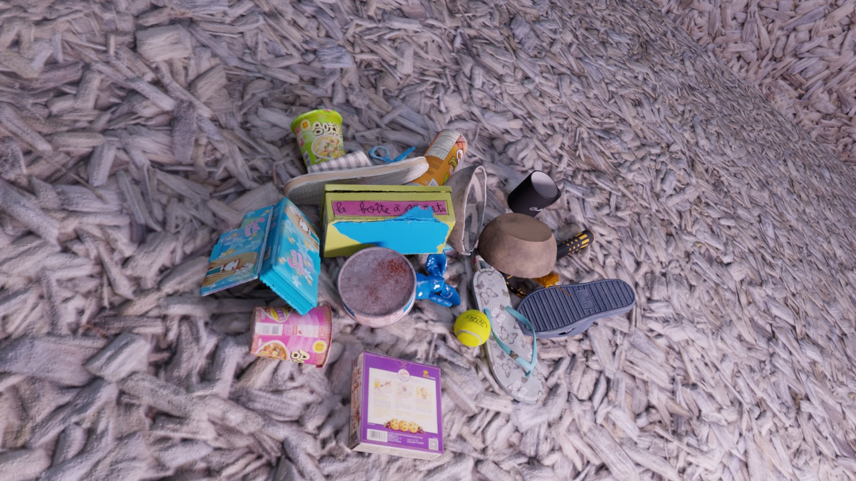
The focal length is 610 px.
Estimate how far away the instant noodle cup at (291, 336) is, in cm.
91.0
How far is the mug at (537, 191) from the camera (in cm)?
139.8
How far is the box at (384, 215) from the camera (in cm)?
106.3
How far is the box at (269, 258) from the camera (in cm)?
94.2
